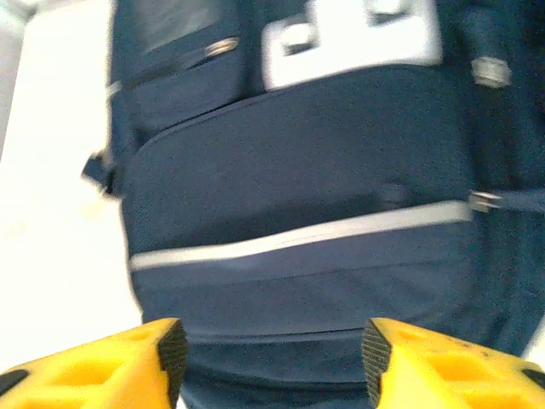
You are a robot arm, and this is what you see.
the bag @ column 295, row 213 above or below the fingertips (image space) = above
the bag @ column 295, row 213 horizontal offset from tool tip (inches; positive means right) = 0.5
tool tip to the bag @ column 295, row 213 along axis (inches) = 4.4
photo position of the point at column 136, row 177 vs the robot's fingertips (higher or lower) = higher
